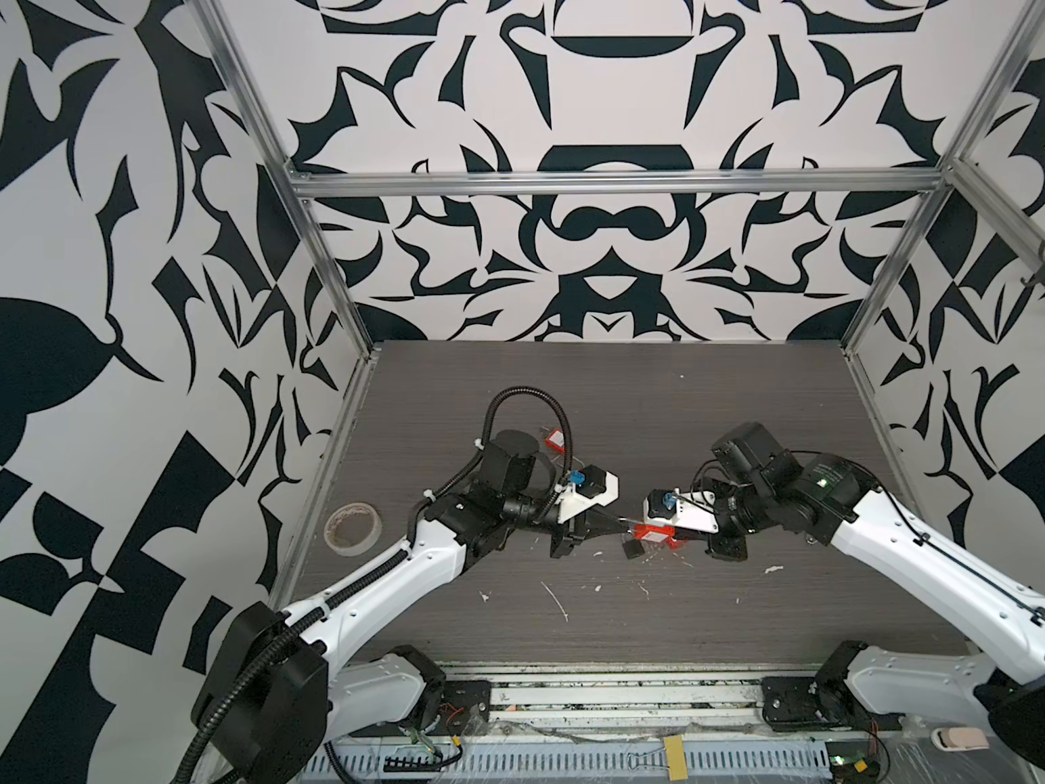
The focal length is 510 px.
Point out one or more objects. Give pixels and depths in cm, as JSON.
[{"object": "aluminium base rail", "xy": [474, 727], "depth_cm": 73.1}, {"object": "aluminium cage frame", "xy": [943, 177], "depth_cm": 93.9}, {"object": "pink object on rail", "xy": [967, 737], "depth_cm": 70.5}, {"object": "tape roll", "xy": [351, 530], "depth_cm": 93.2}, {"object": "yellow tape piece", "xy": [677, 768], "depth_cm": 69.8}]
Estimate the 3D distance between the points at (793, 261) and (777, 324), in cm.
17.1
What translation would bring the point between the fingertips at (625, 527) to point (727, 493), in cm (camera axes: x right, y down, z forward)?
12.5, -5.9, -6.7
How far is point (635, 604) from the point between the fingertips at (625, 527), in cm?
21.9
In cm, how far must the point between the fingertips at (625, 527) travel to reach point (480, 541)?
22.0
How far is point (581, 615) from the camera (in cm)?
84.7
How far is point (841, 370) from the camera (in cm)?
121.6
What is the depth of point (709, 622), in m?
0.83
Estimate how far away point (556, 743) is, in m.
0.73
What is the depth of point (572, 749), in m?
0.72
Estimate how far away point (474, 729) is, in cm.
73.0
